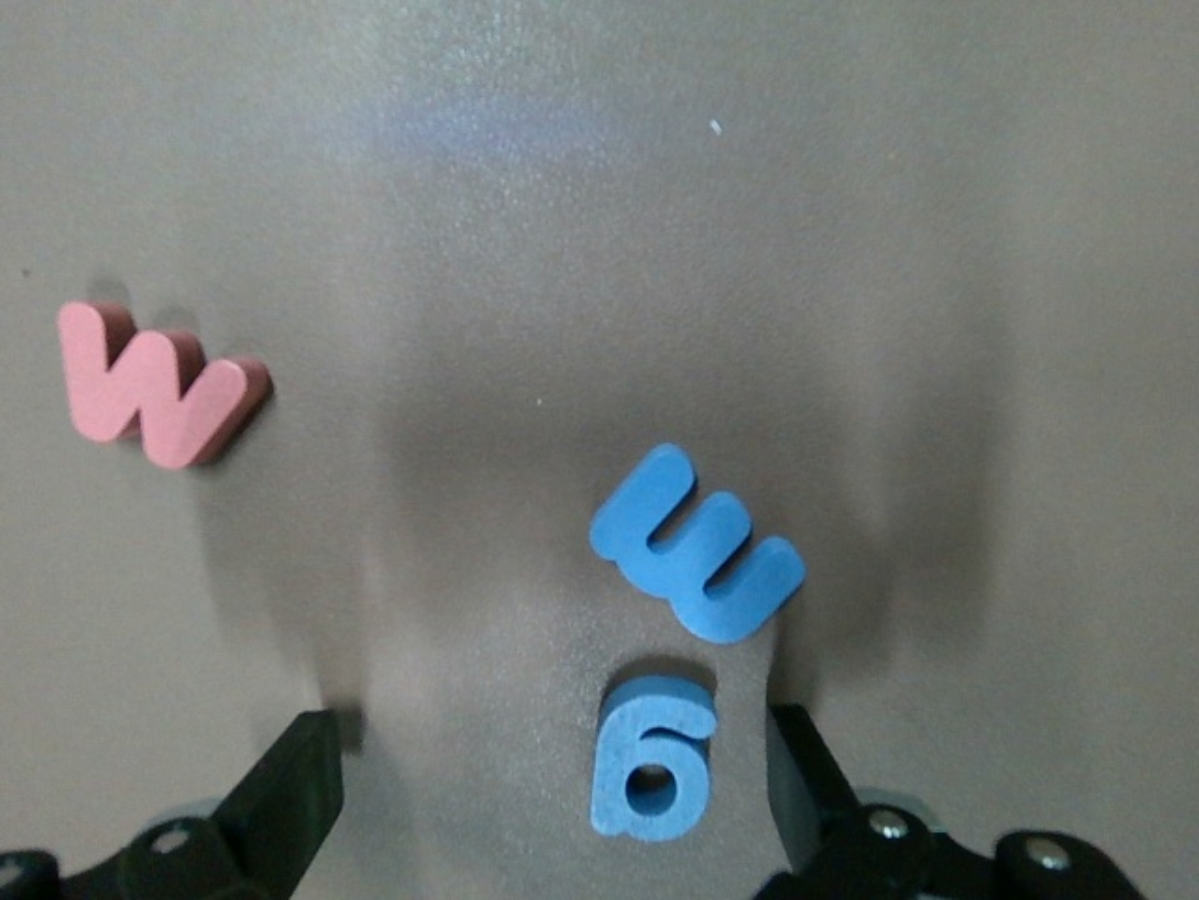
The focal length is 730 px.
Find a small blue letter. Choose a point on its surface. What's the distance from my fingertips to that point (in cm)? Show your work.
Where the fingertips would meet: at (555, 717), depth ≈ 16.4 cm
Small blue letter: at (656, 720), depth ≈ 14.0 cm
Ahead = object depth - fingertip depth = 14.0 - 16.4 = -2.4 cm
Right of the fingertips ≈ 2.1 cm
Down from the fingertips ≈ -0.8 cm
Straight-line distance = √(ahead² + right² + down²) = √((-2.4)² + 2.1² + (-0.8)²) = 3.3 cm
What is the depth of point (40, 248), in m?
0.134
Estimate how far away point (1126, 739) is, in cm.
14.5
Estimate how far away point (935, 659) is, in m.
0.143
